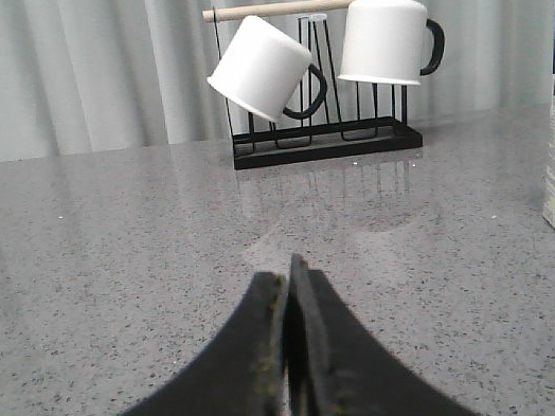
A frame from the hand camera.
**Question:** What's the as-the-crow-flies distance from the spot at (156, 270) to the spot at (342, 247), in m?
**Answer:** 0.139 m

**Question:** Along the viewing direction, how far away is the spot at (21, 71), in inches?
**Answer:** 29.0 in

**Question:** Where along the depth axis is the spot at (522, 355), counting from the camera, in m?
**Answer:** 0.261 m

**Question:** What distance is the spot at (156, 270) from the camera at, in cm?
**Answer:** 38.9 cm

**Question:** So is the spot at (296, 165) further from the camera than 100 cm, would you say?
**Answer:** no

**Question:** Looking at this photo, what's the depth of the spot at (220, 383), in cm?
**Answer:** 7.1 cm

